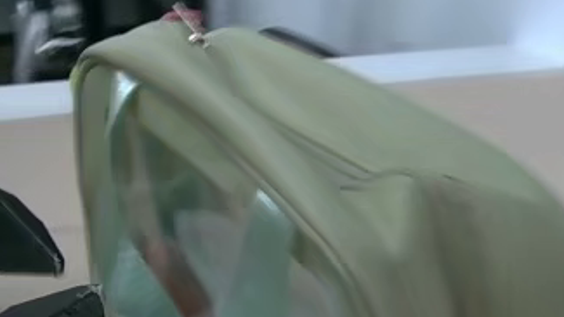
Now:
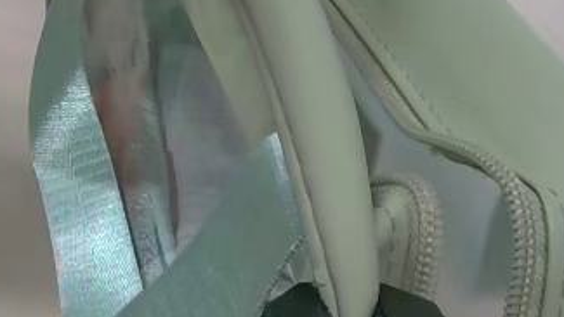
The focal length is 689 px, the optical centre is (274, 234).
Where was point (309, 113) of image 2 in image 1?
moved
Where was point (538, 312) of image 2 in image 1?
moved
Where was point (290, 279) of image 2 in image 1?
moved
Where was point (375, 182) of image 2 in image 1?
moved
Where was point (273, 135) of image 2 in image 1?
moved
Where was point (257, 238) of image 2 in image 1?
moved
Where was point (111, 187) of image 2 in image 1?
moved
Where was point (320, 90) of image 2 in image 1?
moved
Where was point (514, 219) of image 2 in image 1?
moved
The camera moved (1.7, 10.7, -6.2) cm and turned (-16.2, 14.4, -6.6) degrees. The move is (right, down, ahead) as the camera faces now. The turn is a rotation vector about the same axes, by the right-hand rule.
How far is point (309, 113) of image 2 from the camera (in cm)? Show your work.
In image 1: it moved, so can't triangulate
Estimated depth ≈ 9.7 cm
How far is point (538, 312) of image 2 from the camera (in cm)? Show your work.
In image 1: it moved, so can't triangulate
Estimated depth ≈ 9.7 cm
